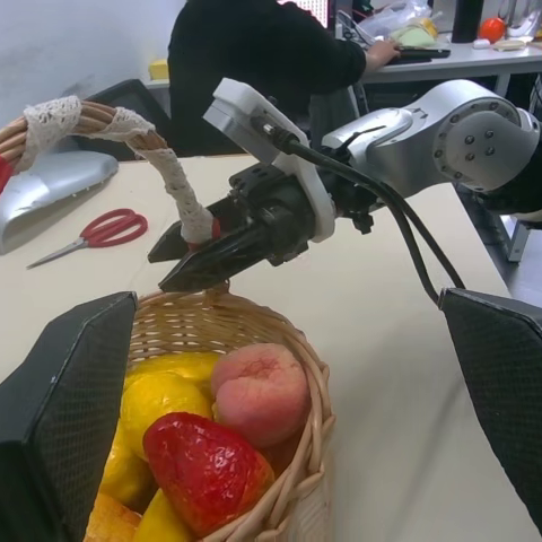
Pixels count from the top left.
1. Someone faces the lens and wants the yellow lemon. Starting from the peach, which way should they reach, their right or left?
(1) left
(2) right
2
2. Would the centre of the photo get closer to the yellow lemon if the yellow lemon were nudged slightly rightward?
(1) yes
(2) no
1
